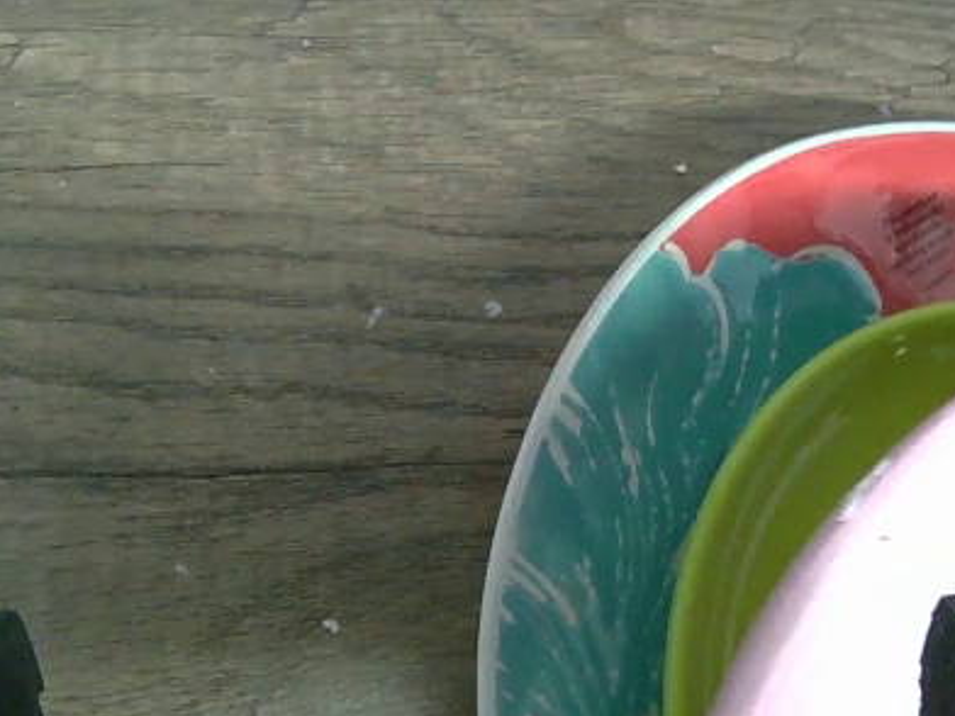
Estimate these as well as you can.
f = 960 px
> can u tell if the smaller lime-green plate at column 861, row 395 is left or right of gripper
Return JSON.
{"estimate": "right"}
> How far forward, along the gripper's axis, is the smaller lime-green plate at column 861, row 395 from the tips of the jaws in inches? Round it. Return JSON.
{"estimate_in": 3}
